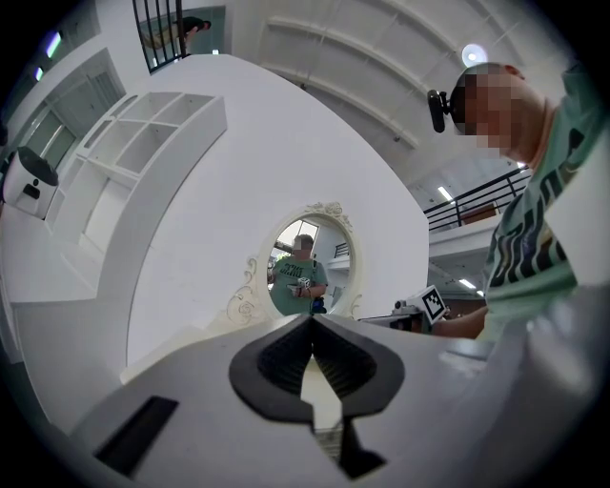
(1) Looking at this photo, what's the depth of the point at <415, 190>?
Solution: It's roughly 439.6 cm from the lens.
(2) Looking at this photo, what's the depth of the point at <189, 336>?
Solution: It's roughly 43.2 cm from the lens.
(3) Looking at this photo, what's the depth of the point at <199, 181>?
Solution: It's roughly 65.5 cm from the lens.
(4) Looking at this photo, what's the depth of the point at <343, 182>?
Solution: It's roughly 90.1 cm from the lens.
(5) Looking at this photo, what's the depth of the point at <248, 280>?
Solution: It's roughly 61.5 cm from the lens.
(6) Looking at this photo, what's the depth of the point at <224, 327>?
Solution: It's roughly 53.8 cm from the lens.
